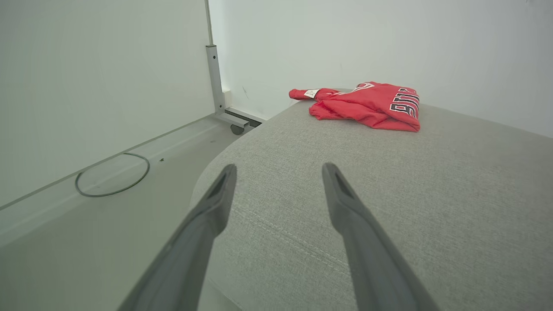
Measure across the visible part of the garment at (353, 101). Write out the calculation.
Actual size: about 28.4 cm
Opposite edges: (289, 92), (418, 111)
Size in the image = sqrt((418 - 289)^2 + (111 - 92)^2) = 130 px
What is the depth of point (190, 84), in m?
0.864
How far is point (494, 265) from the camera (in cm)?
18.4
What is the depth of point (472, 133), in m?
0.344
